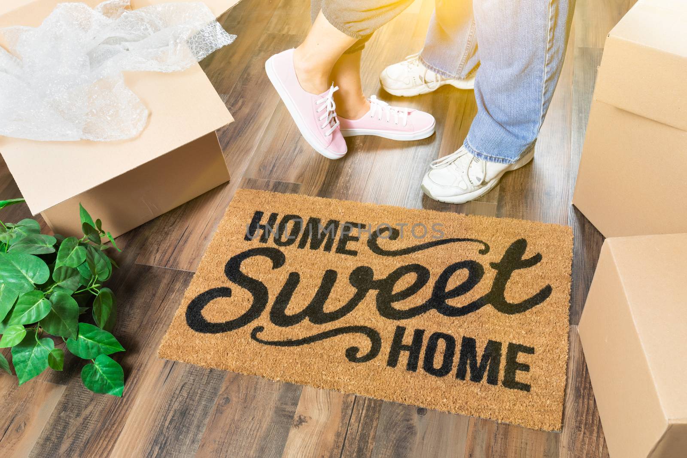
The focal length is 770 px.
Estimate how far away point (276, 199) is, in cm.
155.4
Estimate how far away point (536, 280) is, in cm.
138.5
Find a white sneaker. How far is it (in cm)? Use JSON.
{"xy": [465, 176], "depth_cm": 151.6}
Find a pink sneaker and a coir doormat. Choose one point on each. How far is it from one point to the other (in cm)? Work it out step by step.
Pink sneaker: pixel (307, 107), depth ≈ 156.2 cm
Coir doormat: pixel (386, 303), depth ≈ 137.4 cm
Offset across the image ≈ 41.0 cm
Depth offset = 156.2 − 137.4 = 18.8 cm
Total distance = √(offset across the image² + depth offset²) = √(41.0² + 18.8²) = 45.1 cm
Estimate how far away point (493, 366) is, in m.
1.290
